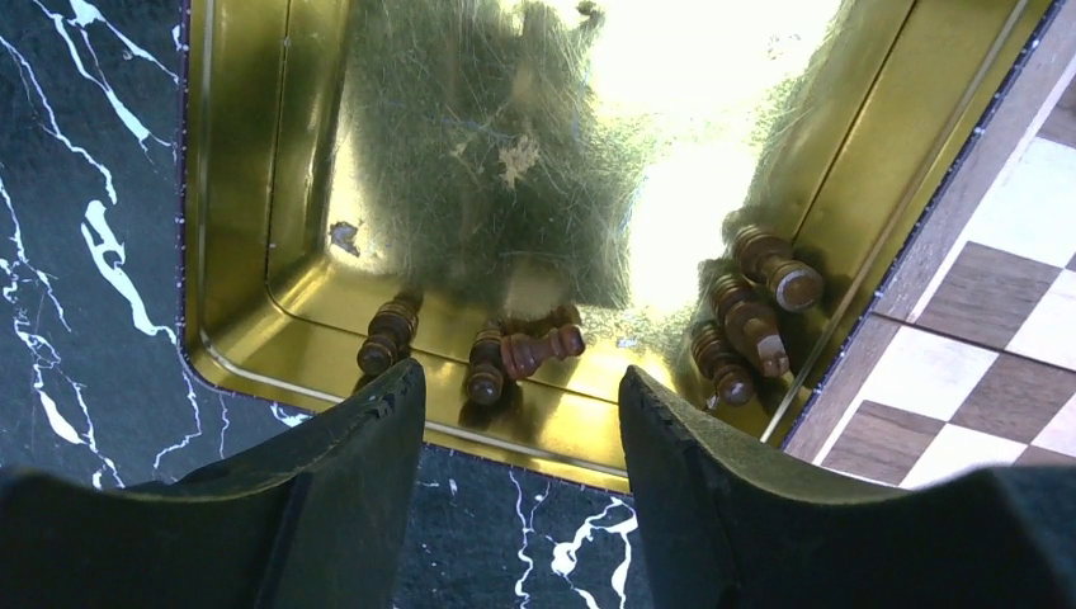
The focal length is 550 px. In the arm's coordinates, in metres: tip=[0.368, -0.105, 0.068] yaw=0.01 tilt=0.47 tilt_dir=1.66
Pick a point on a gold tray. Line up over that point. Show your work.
Gold tray: at (505, 152)
Spot straight below the gripper: (526, 307)
Error right in the image ≈ -0.006 m
Error up in the image ≈ 0.052 m
Image right, in the arm's axes = (cos(yaw), sin(yaw)) = (cos(0.01), sin(0.01)) = (1.000, 0.010)
Image up, in the arm's axes = (-sin(yaw), cos(yaw)) = (-0.010, 1.000)
Move = error right × image right + error up × image up = -0.006 × (1.000, 0.010) + 0.052 × (-0.010, 1.000) = (-0.007, 0.052) m
New position = tip + move = (0.368, -0.105) + (-0.007, 0.052) = (0.361, -0.053) m
Length of the move = √((-0.007)² + 0.052²) = 0.052 m
Lined up to begin with (within 0.02 m)? 0.052 ≥ 0.02, so no
